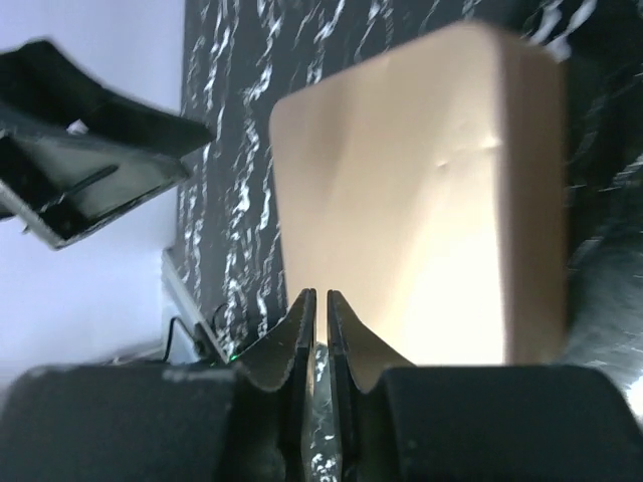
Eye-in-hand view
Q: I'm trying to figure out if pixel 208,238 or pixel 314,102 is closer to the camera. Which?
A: Pixel 314,102.
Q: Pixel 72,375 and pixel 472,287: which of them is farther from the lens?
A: Pixel 472,287.
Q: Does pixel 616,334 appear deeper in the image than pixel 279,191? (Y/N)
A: N.
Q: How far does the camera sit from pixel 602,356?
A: Approximately 206 mm.
